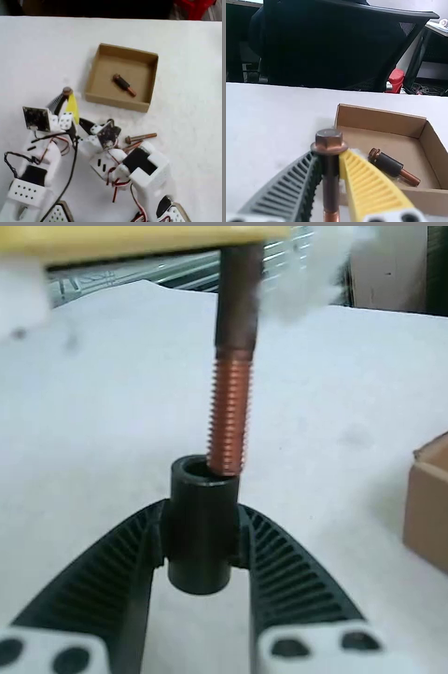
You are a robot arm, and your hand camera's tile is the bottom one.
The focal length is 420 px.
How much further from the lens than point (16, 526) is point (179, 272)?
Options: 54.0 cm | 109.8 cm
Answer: 54.0 cm
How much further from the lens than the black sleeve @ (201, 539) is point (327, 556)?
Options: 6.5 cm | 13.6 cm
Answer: 6.5 cm
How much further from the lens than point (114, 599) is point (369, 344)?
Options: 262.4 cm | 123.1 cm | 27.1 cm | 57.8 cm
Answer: 27.1 cm
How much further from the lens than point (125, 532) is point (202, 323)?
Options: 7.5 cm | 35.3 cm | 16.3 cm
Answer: 35.3 cm
